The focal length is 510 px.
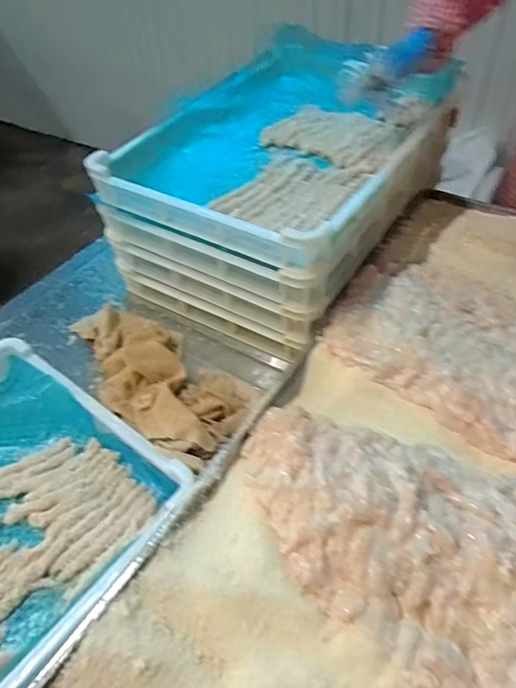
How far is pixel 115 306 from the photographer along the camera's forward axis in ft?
2.898

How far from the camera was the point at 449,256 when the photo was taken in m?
0.816

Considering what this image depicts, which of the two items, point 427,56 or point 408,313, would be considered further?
point 427,56

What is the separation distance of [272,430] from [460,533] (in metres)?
0.224

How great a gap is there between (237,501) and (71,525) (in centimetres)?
20.6

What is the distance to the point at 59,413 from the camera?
702 mm

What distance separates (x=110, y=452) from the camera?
0.659 m

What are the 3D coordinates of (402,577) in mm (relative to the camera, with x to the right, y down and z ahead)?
(136, 220, 477)

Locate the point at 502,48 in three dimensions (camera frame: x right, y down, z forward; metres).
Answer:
(0.810, -0.980, 1.673)

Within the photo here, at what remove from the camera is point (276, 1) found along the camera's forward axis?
6.639ft

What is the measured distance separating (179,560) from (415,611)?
0.756ft

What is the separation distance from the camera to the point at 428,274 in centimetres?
75.9

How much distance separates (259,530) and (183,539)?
8.0 centimetres

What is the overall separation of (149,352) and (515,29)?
164.8cm

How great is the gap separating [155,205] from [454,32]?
547mm

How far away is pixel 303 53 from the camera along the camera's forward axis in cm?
106.7

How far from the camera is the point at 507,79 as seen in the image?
66.95 inches

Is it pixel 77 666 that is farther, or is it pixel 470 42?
pixel 470 42

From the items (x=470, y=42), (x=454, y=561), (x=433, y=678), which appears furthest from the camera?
(x=470, y=42)

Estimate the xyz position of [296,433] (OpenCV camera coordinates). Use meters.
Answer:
(0.043, 0.100, 0.563)

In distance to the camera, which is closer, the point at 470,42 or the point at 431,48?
the point at 431,48

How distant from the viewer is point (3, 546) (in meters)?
0.582

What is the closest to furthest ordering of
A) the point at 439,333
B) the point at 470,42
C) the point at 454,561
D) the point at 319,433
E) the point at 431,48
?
the point at 454,561
the point at 319,433
the point at 439,333
the point at 431,48
the point at 470,42
